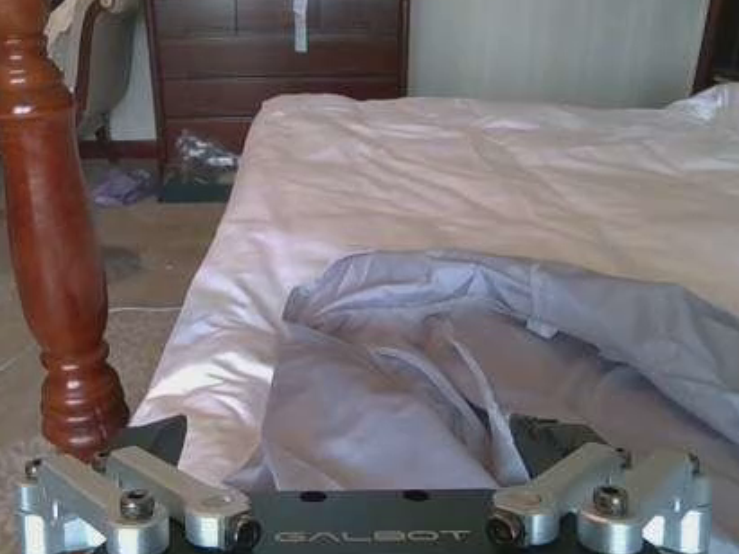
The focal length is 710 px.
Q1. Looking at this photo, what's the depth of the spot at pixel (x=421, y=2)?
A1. Estimated at 3.57 metres.

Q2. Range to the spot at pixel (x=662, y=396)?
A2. Approximately 0.59 metres.

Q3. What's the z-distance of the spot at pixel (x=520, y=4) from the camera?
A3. It's 3.62 metres away.

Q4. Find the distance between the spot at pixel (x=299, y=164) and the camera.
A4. 1.24 metres from the camera.

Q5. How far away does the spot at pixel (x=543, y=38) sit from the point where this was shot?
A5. It's roughly 3.70 metres from the lens.

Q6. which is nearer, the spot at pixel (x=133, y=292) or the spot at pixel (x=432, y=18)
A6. The nearer one is the spot at pixel (x=133, y=292).

